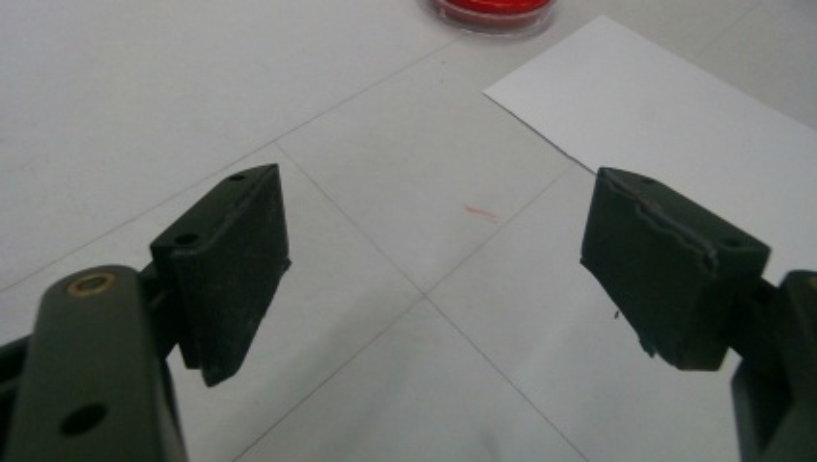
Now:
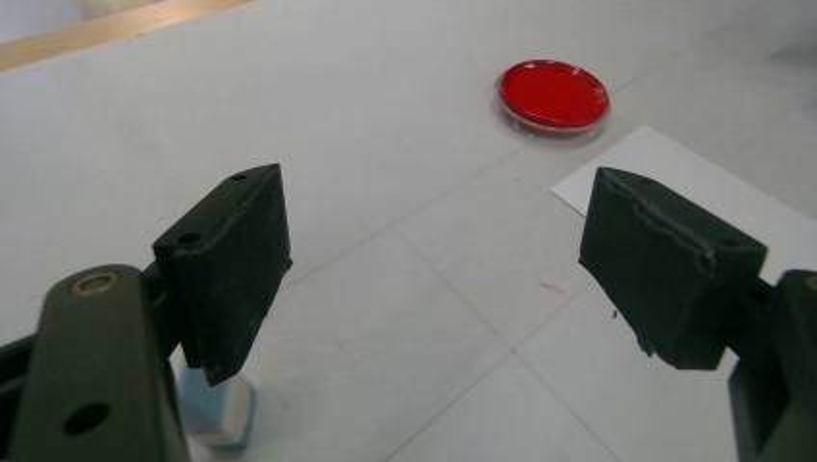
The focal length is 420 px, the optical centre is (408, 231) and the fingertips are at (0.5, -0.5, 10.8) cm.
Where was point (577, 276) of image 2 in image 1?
[514, 196]
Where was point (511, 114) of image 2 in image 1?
[438, 1]
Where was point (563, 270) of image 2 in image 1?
[497, 190]
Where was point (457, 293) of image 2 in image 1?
[355, 224]
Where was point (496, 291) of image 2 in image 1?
[406, 220]
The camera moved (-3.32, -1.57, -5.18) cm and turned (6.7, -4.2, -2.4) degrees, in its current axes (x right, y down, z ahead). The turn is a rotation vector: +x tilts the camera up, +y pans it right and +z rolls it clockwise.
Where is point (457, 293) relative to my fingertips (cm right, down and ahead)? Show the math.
In image 1: (355, 224)
Lens distortion: small
With the camera's turn undone = (355, 224) rotated by (-6.7, 4.2, 2.4) degrees = (385, 272)
Shift in x = 385 − 457 = -72 px
Pixels from centre = 385 − 408 = -23 px
Depth = (focal length × move right − pixels from centre × move ahead) / shift = (420 × (-3.32) − (-23) × (-5.18)) / (-72) = (-1394.4 − 119.14) / (-72) = -1513.54 / (-72) = 21.0 cm
Right of the camera = (x − centre x) × depth / focal length = (457 − 408) × 21.0 / 420 = 2.5 cm
Down from the camera = (y − centre y) × depth / focal length = (293 − 231) × 21.0 / 420 = 3.1 cm
Offset = (right, down, depth) − fingertips = (2.5, 3.1, 21.0) − (0.5, -0.5, 10.8) = (2.0, 3.6, 10.2) cm
Between the fingers? no
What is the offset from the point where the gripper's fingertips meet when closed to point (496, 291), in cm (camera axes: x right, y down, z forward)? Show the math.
In image 1: (406, 220)
Lens distortion: small
With the camera's turn undone = (406, 220) rotated by (-6.7, 4.2, 2.4) degrees = (436, 270)
Shift in x = 436 − 496 = -60 px
Pixels from centre = 436 − 408 = 28 px
Depth = (focal length × move right − pixels from centre × move ahead) / shift = (420 × (-3.32) − 28 × (-5.18)) / (-60) = (-1394.4 − (-145.04)) / (-60) = -1249.36 / (-60) = 20.8 cm
Right of the camera = (x − centre x) × depth / focal length = (496 − 408) × 20.8 / 420 = 4.4 cm
Down from the camera = (y − centre y) × depth / focal length = (291 − 231) × 20.8 / 420 = 3.0 cm
Offset = (right, down, depth) − fingertips = (4.4, 3.0, 20.8) − (0.5, -0.5, 10.8) = (3.9, 3.5, 10.0) cm
Between the fingers? no
